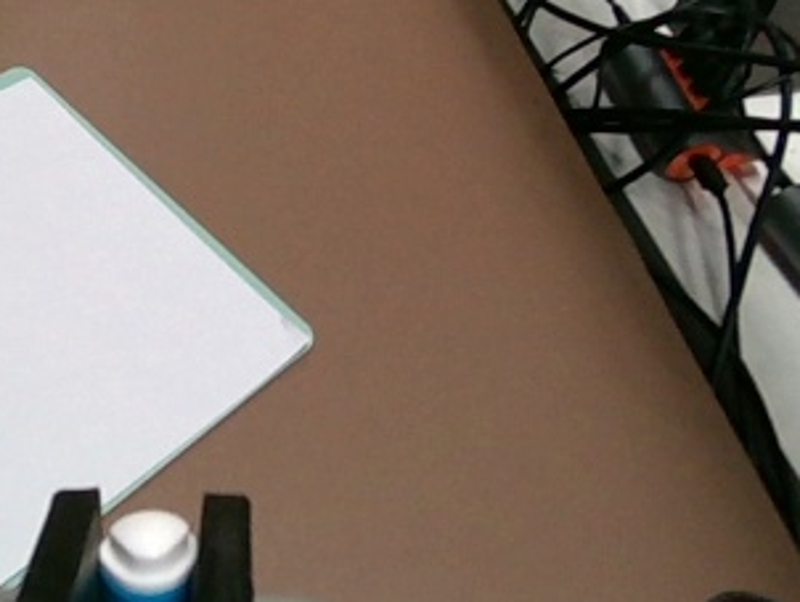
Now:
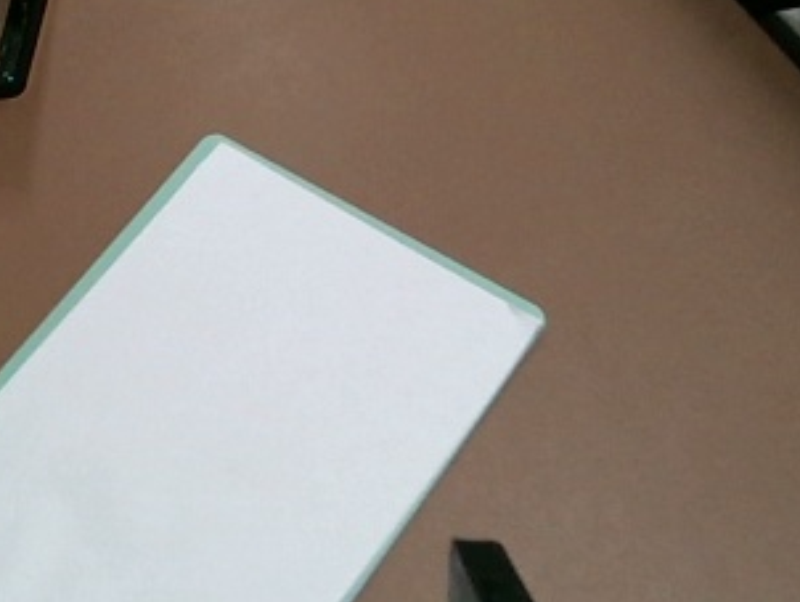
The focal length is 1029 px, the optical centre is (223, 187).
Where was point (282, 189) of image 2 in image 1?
[79, 141]
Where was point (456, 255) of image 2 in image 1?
[241, 256]
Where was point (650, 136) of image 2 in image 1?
[455, 202]
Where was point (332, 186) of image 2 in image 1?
[132, 154]
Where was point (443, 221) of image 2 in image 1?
[237, 220]
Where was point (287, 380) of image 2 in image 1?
[26, 328]
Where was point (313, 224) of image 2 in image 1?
[102, 183]
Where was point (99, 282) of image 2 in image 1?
out of view
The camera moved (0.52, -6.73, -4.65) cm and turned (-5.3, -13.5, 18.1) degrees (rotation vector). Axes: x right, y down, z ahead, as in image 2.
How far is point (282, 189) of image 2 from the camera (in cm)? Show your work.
Same point in image 1: (79, 141)
Lens distortion: small
Without the rotation = (79, 141) rotated by (5.3, 13.5, -18.1) degrees = (296, 56)
Shift in y = 56 − 189 = -133 px
Pixels from centre = 56 − 187 = -131 px
Depth = (focal length × move down − pixels from centre × move ahead) / shift = (1029 × (-6.73) − (-131) × (-4.65)) / (-133) = (-6925.17 − 609.15) / (-133) = -7534.32 / (-133) = 56.6 cm
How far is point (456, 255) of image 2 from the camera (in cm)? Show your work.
Same point in image 1: (241, 256)
Lens distortion: small
Without the rotation = (241, 256) rotated by (5.3, 13.5, -18.1) degrees = (491, 114)
Shift in y = 114 − 255 = -141 px
Pixels from centre = 114 − 187 = -73 px
Depth = (focal length × move down − pixels from centre × move ahead) / shift = (1029 × (-6.73) − (-73) × (-4.65)) / (-141) = (-6925.17 − 339.45) / (-141) = -7264.62 / (-141) = 51.5 cm
